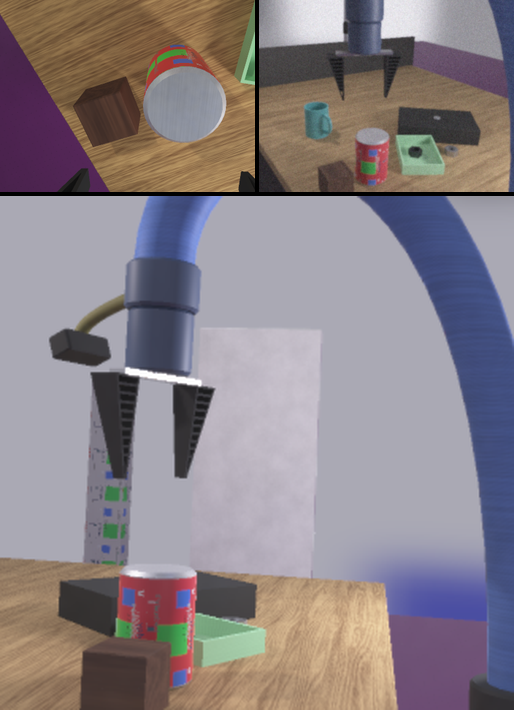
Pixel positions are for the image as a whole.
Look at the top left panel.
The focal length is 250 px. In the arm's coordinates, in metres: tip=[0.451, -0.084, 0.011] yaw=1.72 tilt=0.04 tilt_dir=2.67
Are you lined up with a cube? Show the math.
Cube: at (108, 112)
Going straight down, the gripper lands at: (162, 111)
Offset right in the image ≈ -0.060 m
Offset up in the image ≈ -0.026 m
Image right, in the arm's axes = (cos(yaw), sin(yaw)) = (cos(1.72), sin(1.72)) = (-0.149, 0.989)
Image up, in the arm's axes = (-sin(yaw), cos(yaw)) = (-0.989, -0.149)
Move = offset right * image right + offset up * image up = -0.060 * (-0.149, 0.989) + (-0.026) * (-0.989, -0.149) = (0.035, -0.055) m
Goal = tip + move = (0.451, -0.084) + (0.035, -0.055) = (0.486, -0.139) m
Distance to move = sqrt(0.035^2 + (-0.055)^2) = 0.065 m
Lined up (within 0.02 m)? 0.065 >= 0.02, so no
